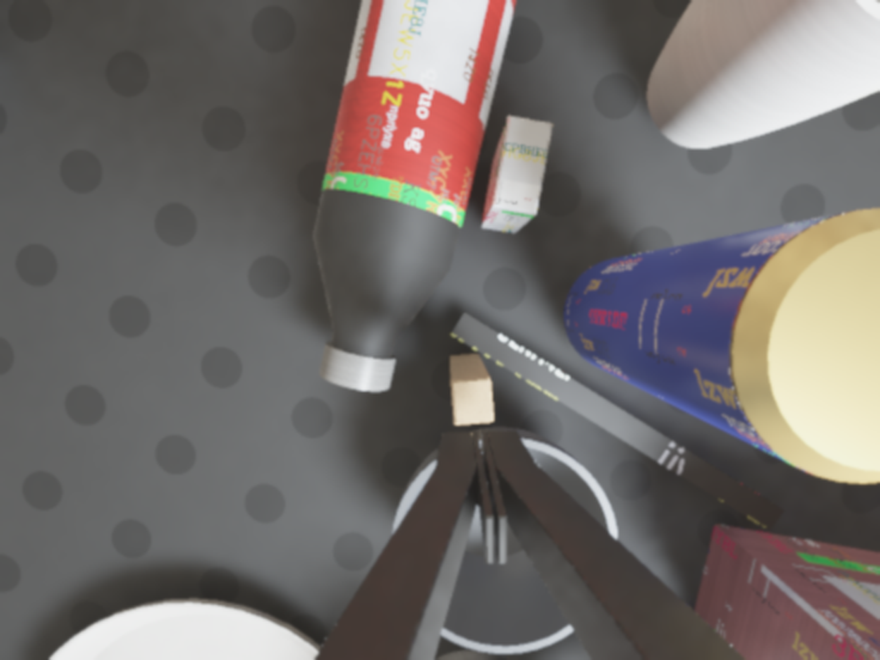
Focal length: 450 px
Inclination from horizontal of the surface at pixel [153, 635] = 0 deg
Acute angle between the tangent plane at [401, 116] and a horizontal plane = 0 deg
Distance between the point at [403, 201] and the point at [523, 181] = 4 cm
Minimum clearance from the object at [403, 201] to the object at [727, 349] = 6 cm
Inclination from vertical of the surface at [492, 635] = 2 deg
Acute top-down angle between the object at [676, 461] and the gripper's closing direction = 33 deg
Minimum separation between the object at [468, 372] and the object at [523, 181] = 6 cm
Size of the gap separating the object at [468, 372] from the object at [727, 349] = 4 cm
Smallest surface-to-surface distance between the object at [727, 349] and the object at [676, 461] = 1 cm
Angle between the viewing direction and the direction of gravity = 5 deg
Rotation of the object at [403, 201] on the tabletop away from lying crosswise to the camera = 76 deg
